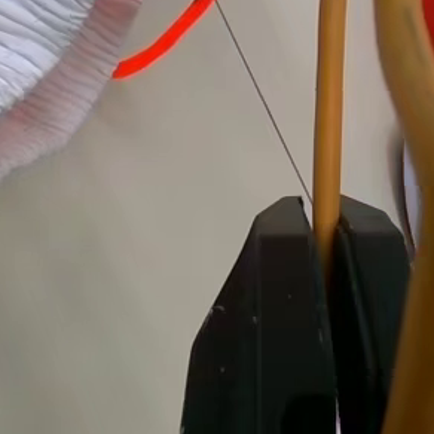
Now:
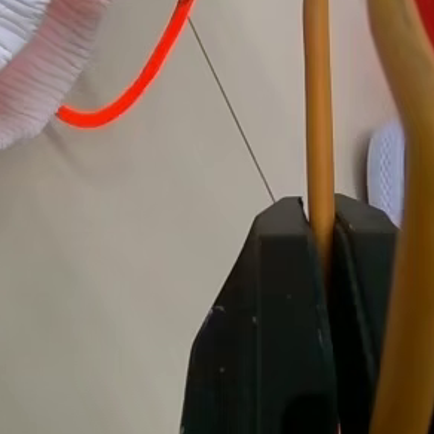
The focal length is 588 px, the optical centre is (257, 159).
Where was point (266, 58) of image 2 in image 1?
[297, 42]
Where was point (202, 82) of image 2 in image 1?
[231, 69]
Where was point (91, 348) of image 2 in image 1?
[119, 356]
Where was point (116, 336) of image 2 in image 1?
[145, 342]
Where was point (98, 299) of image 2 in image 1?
[126, 304]
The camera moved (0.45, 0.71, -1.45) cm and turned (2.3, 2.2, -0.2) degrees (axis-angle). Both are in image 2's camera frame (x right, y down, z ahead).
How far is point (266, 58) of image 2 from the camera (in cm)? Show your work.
In image 1: (297, 42)
Lens distortion: small
Corrected for the turn = (297, 42) rotated by (-2.3, -2.2, 0.2) degrees = (275, 67)
Shift in x = 275 - 266 = 9 px, too small to triangulate
Depth ≈ 34.6 cm
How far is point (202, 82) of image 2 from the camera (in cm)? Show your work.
In image 1: (231, 69)
Lens distortion: small
Corrected for the turn = (231, 69) rotated by (-2.3, -2.2, 0.2) degrees = (209, 93)
Shift in y = 93 - 82 = 11 px
Pixels from centre = 93 - 159 = -66 px
Depth = (focal length · move down - pixels from centre · move ahead) / shift = (588 · 0.71 - (-66) · (-1.45)) / 11 = (417.48 - 95.7) / 11 = 321.78 / 11 = 29.3 cm
